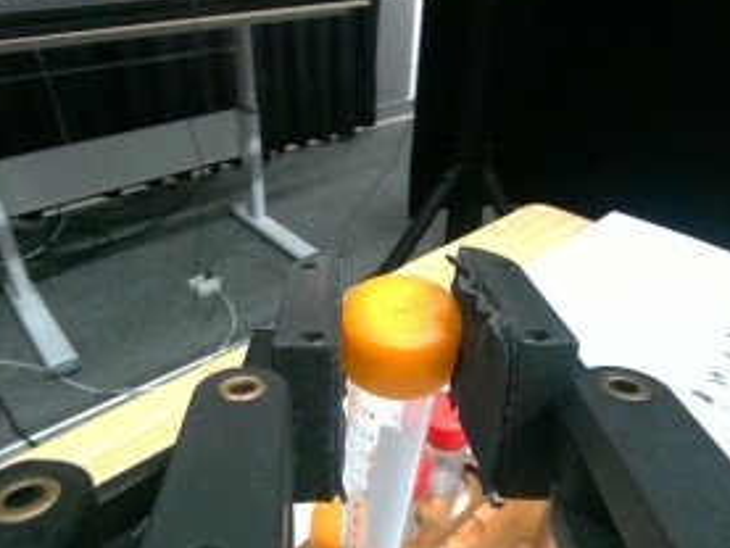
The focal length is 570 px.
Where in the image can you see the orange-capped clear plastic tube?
(396,341)

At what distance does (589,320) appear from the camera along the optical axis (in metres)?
0.488

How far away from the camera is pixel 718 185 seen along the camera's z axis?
1093 millimetres

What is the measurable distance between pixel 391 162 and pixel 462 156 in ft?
2.773

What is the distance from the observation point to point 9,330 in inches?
55.93

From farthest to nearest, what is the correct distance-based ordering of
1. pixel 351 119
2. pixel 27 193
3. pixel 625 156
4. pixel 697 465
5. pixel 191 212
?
1. pixel 351 119
2. pixel 191 212
3. pixel 27 193
4. pixel 625 156
5. pixel 697 465

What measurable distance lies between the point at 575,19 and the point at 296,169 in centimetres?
131.8

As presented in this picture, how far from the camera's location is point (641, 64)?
114.8cm

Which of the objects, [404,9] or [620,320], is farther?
[404,9]

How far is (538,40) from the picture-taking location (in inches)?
52.94

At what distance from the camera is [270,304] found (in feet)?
5.059

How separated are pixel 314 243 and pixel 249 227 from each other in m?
0.252

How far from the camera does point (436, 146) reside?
159.0 cm

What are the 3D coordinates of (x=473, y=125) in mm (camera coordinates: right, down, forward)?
(285, -394, 1527)

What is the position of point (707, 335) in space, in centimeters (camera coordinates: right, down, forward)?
(21.0, 3.8, 35.7)

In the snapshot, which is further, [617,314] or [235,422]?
[617,314]

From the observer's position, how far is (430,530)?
222 mm

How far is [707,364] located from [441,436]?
0.212m
